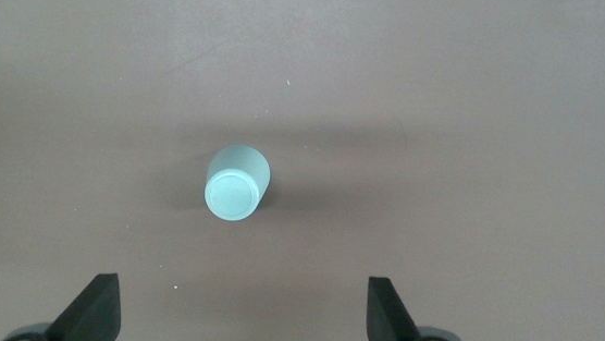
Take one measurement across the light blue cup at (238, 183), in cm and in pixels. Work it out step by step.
Physical span ≈ 6.4 cm
Endpoints: (209, 169), (262, 196)
Apparent span = sqrt((262 - 209)^2 + (196 - 169)^2) = 59 px
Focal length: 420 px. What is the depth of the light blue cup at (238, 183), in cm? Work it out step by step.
Distance from the camera = focal length * physical span / apparent span = 420 * 6.4 / 59 = 45.6 cm
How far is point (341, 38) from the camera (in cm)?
48.7
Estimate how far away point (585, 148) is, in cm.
51.0
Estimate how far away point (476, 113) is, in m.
0.502
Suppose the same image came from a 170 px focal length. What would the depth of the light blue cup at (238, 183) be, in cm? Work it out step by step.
Distance from the camera = focal length * physical span / apparent span = 170 * 6.4 / 59 = 18.4 cm
